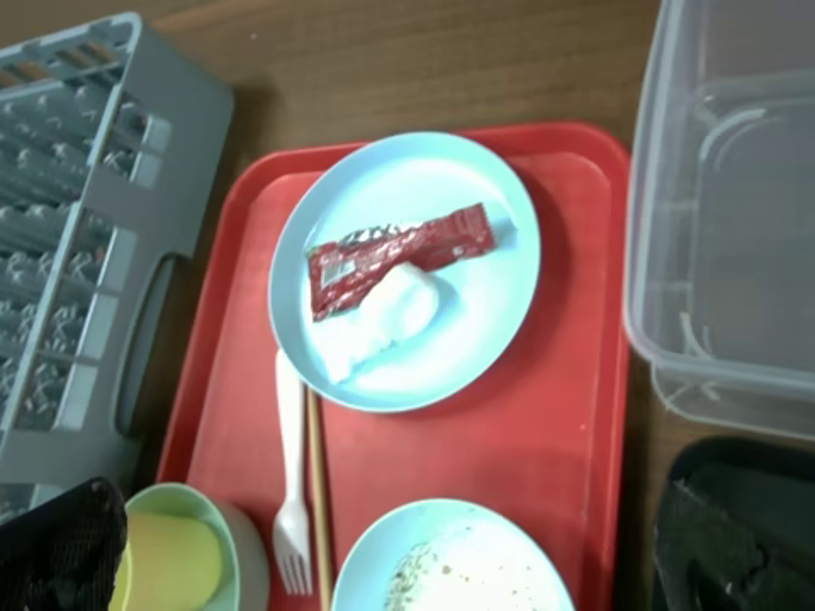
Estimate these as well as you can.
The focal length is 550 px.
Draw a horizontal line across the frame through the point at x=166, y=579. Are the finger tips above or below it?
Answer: above
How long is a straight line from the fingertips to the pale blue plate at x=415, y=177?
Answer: approx. 0.295 metres
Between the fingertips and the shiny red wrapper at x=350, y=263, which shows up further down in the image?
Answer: the fingertips
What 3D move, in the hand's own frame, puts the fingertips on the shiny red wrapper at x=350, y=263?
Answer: left by 0.027 metres, down by 0.056 metres, forward by 0.272 metres
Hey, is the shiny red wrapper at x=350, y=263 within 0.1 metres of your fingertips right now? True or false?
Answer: false
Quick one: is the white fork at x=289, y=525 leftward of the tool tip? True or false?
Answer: true
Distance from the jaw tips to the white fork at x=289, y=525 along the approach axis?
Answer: approx. 0.179 metres
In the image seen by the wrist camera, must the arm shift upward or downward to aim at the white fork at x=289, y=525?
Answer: down
